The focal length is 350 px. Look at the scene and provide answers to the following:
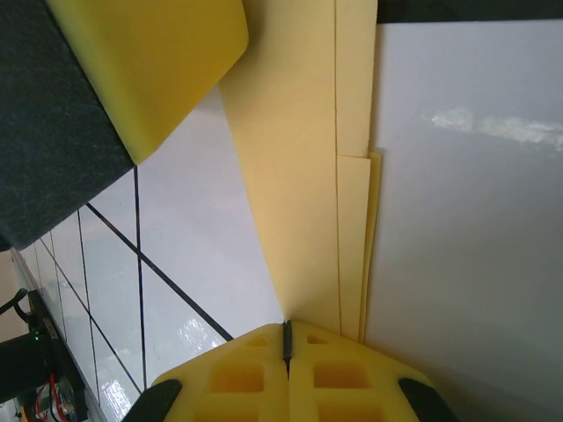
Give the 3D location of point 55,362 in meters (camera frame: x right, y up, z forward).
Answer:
(-0.255, -0.168, 0.389)

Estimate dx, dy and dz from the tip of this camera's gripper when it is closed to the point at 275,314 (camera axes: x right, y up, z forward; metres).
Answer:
(-0.004, 0.005, 0.009)

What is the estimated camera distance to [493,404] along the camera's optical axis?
62mm

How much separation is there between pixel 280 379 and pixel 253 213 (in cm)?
4.7

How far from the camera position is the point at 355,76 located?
68mm

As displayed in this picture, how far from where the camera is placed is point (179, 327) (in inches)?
5.95

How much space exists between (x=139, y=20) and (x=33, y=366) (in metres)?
0.45

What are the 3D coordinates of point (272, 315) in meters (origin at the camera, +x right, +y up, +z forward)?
(-0.003, -0.030, 0.103)

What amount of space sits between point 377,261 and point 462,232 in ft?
0.06

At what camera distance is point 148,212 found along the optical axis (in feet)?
0.50

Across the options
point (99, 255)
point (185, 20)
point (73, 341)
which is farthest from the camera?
point (73, 341)

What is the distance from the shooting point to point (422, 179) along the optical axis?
0.208 ft

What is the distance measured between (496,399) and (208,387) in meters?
0.05

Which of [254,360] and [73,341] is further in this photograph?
[73,341]

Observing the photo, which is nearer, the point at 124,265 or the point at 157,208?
the point at 157,208

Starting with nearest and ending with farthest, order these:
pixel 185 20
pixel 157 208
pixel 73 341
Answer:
pixel 185 20 < pixel 157 208 < pixel 73 341

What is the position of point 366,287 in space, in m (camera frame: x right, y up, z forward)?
(0.019, -0.016, 0.077)

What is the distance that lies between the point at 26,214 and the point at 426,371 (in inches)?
3.28

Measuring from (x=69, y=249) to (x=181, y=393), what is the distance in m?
0.27

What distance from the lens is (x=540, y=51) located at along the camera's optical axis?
0.158 ft

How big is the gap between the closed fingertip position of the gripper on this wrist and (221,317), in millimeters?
39

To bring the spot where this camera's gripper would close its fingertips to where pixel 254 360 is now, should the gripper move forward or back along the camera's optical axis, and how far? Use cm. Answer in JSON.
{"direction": "back", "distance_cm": 2.2}

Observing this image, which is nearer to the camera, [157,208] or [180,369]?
[180,369]

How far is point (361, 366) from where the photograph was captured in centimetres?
6.9

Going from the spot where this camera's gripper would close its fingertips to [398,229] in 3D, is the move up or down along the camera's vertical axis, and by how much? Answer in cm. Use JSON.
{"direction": "up", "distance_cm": 3.1}

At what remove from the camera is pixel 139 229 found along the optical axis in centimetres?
16.5

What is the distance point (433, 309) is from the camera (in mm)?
66
